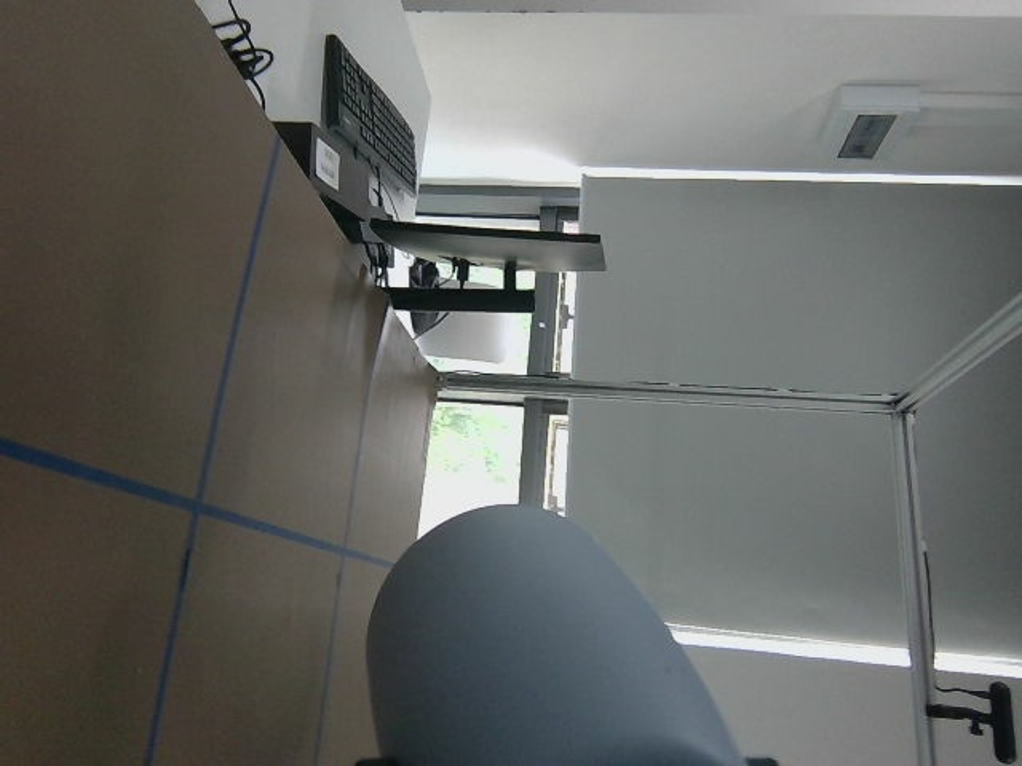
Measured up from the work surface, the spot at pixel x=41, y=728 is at 0.0 inches.
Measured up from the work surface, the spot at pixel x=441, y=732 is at 13.7 inches.
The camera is 15.2 inches above the work surface.
